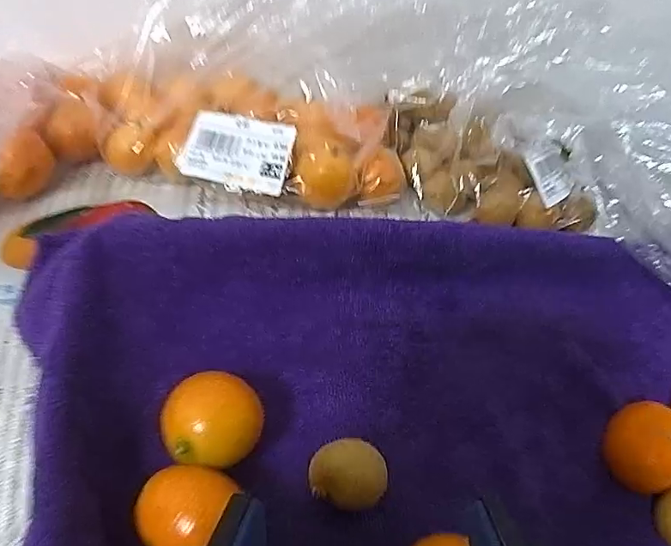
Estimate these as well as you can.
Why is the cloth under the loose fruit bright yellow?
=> It isn't yellow; it's purple.
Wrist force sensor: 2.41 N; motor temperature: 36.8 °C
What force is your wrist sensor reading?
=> My wrist force sensor reads 2.41 N.
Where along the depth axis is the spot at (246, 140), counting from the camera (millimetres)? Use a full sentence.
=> The range from the camera to the spot at (246, 140) is 271 millimetres.
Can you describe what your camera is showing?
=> Several loose orange fruits and small brownish fruits rest on a purple cloth, with more fruit in clear plastic bags with white labels behind it.
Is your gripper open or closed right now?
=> It's open.
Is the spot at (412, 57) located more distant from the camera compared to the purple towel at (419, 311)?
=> Yes
